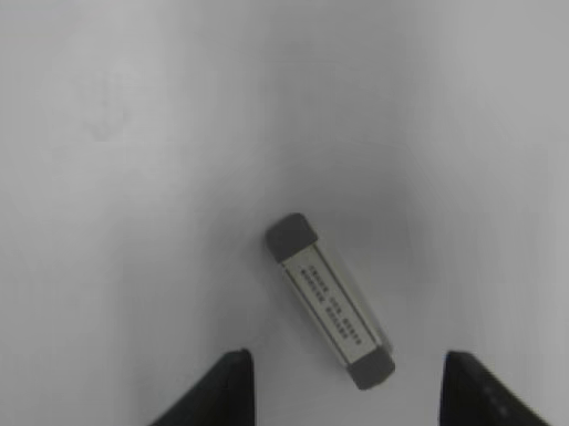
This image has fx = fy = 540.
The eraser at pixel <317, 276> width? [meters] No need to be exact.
That'd be about 0.02 meters.
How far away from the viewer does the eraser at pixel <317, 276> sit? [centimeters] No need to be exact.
Close to 18 centimeters.
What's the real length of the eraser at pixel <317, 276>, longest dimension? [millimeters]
Estimated 68 millimeters.
